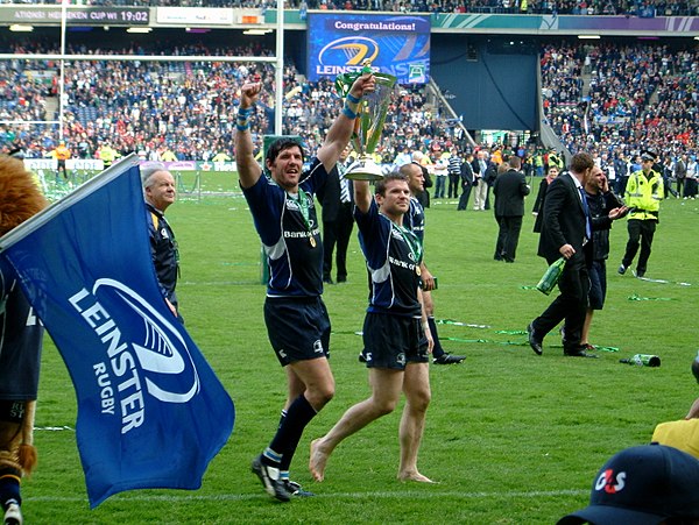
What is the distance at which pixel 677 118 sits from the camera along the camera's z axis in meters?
62.0

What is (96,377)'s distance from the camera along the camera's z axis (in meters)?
5.07

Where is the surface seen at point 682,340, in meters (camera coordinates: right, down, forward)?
(3.52, 0.83, 13.08)

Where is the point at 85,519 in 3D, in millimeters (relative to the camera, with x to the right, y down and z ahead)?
(-1359, 1326, 6355)

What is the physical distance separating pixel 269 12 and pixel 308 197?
56255mm

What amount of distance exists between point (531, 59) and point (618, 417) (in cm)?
5883

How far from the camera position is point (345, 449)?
8.11 m

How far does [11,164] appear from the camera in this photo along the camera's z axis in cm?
539

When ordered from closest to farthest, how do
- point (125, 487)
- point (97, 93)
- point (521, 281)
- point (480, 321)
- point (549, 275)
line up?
point (125, 487) < point (549, 275) < point (480, 321) < point (521, 281) < point (97, 93)

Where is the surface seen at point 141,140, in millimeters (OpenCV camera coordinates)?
(-9107, -5357, 54062)

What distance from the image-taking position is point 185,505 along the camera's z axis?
661 centimetres

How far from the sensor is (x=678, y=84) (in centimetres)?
6438

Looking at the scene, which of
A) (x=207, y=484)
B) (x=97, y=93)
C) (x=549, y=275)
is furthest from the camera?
(x=97, y=93)

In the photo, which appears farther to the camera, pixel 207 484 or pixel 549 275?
pixel 549 275

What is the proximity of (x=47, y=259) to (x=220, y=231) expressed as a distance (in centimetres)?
2195

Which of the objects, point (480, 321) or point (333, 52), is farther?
point (333, 52)

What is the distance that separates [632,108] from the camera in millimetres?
63406

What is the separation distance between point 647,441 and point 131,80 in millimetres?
53373

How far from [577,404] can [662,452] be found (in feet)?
22.9

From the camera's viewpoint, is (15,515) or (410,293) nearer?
(15,515)

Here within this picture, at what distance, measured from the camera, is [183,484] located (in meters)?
5.45

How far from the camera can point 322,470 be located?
23.9ft

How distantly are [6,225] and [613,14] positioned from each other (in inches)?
2509
